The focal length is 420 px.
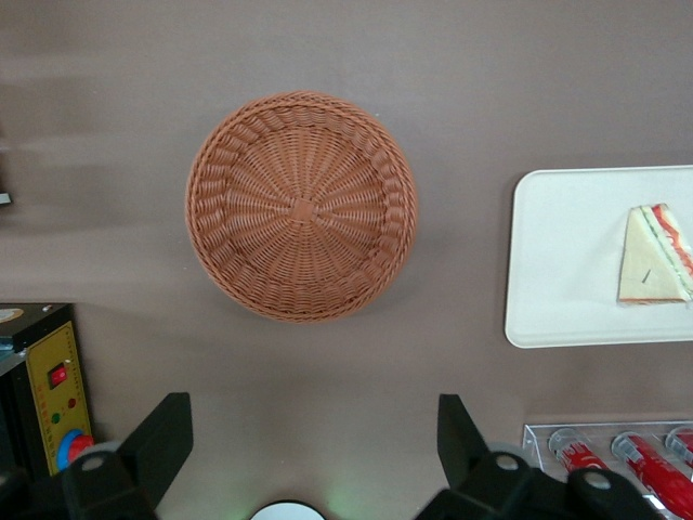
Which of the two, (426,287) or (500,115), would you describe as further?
(426,287)

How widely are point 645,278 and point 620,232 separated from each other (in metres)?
0.074

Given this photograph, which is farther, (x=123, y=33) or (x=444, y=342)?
(x=444, y=342)

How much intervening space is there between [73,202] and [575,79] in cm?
69.8

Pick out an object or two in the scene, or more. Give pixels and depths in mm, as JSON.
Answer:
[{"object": "yellow control box", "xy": [54, 391], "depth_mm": 569}, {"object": "reddish-brown wicker basket", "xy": [301, 207], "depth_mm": 569}, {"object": "sandwich", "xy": [652, 259], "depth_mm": 562}, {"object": "cream tray", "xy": [563, 261], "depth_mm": 613}]

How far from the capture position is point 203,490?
704 mm

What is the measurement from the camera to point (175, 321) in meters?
0.625

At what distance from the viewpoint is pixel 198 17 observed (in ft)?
1.709

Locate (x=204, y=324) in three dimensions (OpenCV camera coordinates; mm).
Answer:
(-217, 88, 627)

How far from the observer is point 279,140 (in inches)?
21.56

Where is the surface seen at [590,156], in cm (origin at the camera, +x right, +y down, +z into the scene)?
(33.3, -15.1, 57.6)

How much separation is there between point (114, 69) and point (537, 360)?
0.727 m

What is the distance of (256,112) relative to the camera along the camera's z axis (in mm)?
501

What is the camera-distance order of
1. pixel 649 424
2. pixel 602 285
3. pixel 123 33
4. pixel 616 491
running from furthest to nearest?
1. pixel 649 424
2. pixel 602 285
3. pixel 123 33
4. pixel 616 491

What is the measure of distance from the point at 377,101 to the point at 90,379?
1.955 feet

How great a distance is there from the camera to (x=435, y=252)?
60.6cm

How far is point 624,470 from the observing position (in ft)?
2.229

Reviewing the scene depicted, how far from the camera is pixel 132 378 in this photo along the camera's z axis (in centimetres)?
64.8
